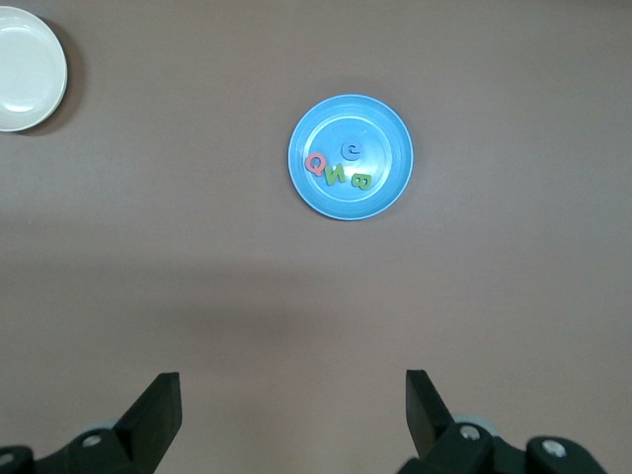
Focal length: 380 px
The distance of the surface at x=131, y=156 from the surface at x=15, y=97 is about 21.4 cm.
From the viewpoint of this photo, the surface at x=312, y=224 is 63.8 cm away.
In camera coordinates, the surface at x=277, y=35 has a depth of 62.2 cm.
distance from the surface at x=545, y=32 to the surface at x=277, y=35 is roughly 42.9 cm
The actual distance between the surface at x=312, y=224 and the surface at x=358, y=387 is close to 28.9 cm.
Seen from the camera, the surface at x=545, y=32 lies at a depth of 60.3 cm.
